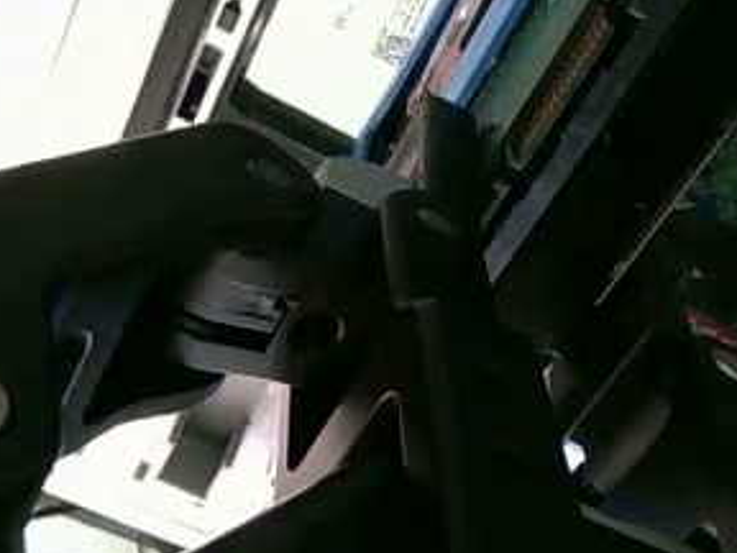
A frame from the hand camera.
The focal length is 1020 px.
Can you tell how much farther the camera is from the point at (29, 67) than from the disk at (618, 103)?
A) 52.3 cm
B) 37.3 cm
B

Can you tell how much farther the camera is from the point at (413, 221) than from the point at (403, 400)?
A) 2.2 cm
B) 3.7 cm
A

Can you tell how much farther the camera is from the point at (21, 90) than from the point at (344, 303)?
A) 39.0 cm
B) 82.0 cm
A

How far into the scene is the point at (16, 344), counting from the camera?
A) 7.8 cm
B) 3.6 cm
A

how far away is the point at (403, 400) from the disk at (618, 103)
A) 8.3 cm
B) 5.3 cm
C) 20.3 cm
D) 12.9 cm
B

